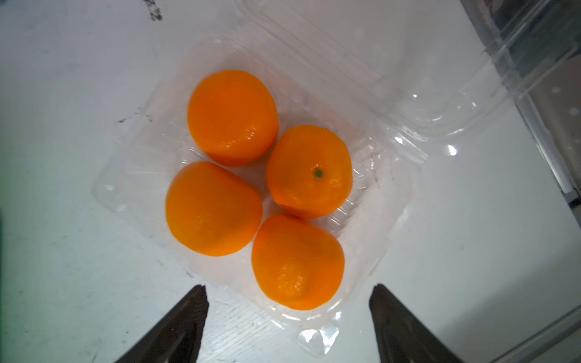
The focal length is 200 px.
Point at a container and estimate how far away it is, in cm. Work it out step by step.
Pixel: (346, 44)
Endpoints: (196, 45), (414, 198)
Apparent span = √((414 - 196)² + (198 - 45)²) = 266 px
Actual span ≈ 27.1 cm
Distance from the camera = focal length · actual span / apparent span = 200 · 27.1 / 266 = 20.4 cm
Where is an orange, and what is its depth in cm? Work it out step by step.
Pixel: (233, 116)
Endpoints: (194, 139), (271, 95)
Apparent span = √((271 - 194)² + (139 - 95)²) = 89 px
Actual span ≈ 6.9 cm
Distance from the camera = focal length · actual span / apparent span = 200 · 6.9 / 89 = 15.5 cm
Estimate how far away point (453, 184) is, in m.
0.212
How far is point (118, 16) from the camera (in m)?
0.211
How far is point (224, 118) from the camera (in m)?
0.154
